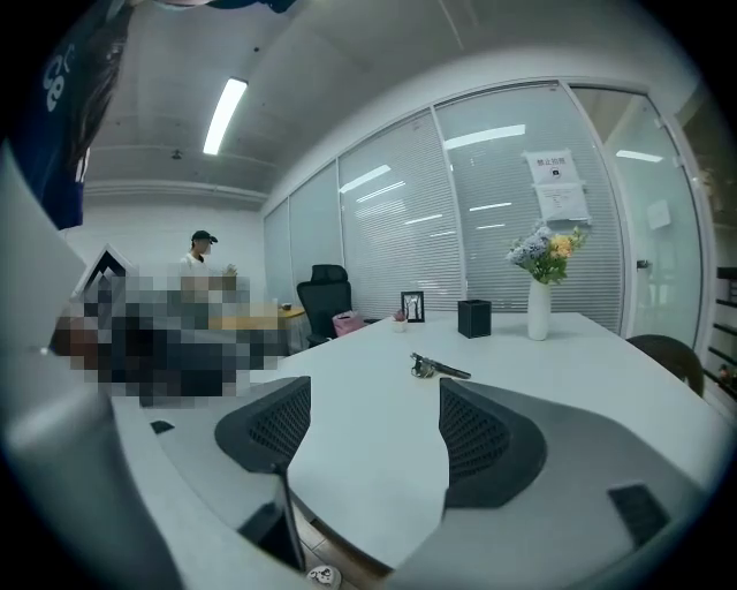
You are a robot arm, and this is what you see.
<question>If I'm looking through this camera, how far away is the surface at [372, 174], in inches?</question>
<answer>55.1 inches</answer>
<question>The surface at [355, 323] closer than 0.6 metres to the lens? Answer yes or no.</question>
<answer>no</answer>
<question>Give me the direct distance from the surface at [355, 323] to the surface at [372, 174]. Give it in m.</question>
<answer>1.335 metres</answer>
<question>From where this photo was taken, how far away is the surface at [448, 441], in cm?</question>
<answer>7.4 centimetres</answer>
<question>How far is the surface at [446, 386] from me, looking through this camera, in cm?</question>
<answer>8.4 centimetres</answer>
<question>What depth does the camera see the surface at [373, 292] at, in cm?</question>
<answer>153.2 centimetres</answer>
